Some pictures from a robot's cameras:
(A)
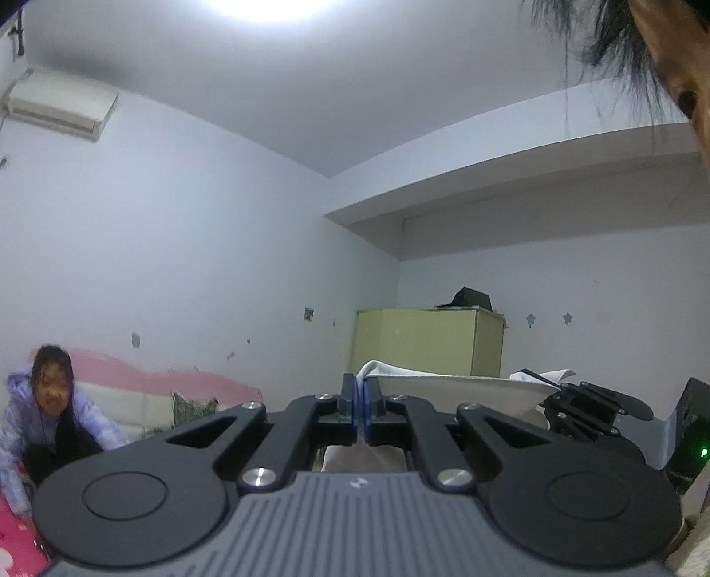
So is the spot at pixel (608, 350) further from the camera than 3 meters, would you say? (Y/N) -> N
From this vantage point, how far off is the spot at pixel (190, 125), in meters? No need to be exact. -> 1.8 meters
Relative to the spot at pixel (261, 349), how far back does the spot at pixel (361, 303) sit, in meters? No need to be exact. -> 0.6 meters
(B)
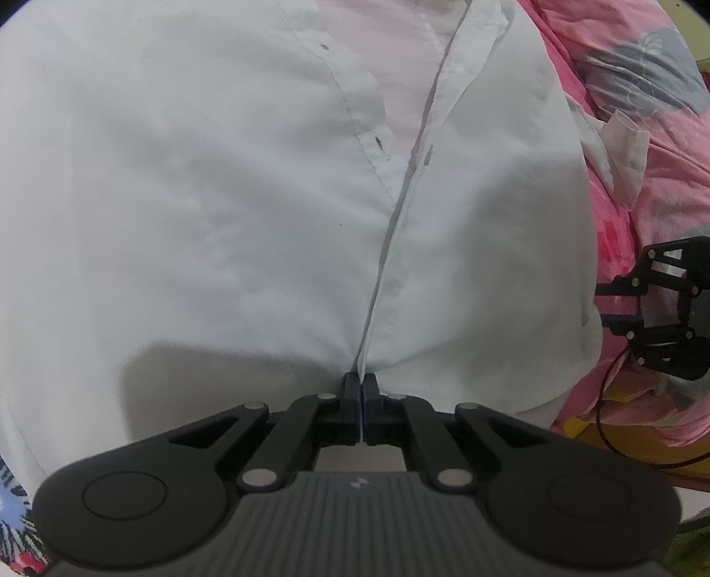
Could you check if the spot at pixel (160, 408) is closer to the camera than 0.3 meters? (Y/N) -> Y
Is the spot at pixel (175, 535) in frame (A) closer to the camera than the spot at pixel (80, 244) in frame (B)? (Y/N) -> Y
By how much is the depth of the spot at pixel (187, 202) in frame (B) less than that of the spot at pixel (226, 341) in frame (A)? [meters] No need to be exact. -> 1.8 meters
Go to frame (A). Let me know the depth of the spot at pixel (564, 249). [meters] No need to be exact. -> 1.9 meters
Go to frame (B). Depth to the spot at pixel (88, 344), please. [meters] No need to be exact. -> 0.1 meters
